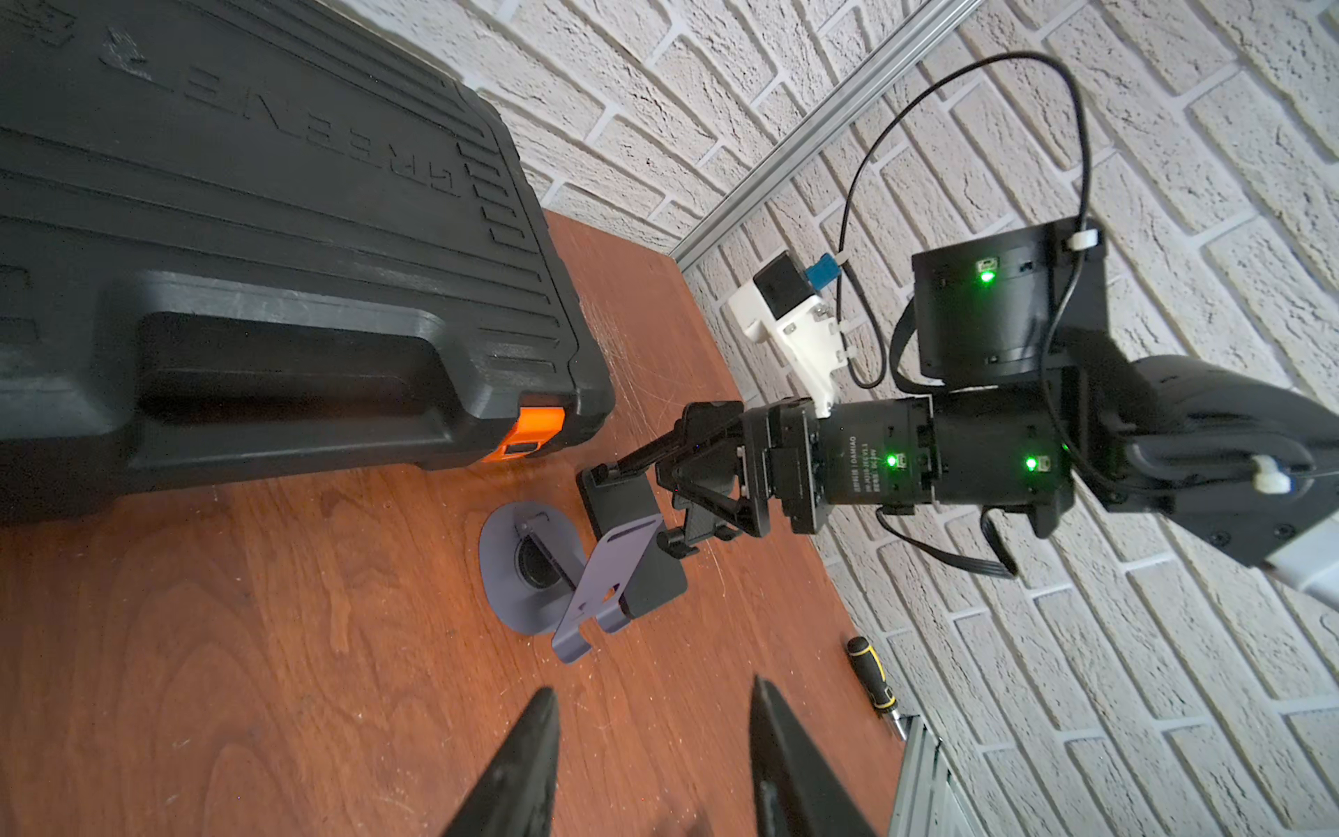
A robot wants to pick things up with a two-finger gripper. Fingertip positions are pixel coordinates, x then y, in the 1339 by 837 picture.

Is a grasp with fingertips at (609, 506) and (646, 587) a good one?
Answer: Yes

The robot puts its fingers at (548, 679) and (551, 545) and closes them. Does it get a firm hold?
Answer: No

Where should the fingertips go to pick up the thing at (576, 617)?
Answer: [[581, 513], [622, 601]]

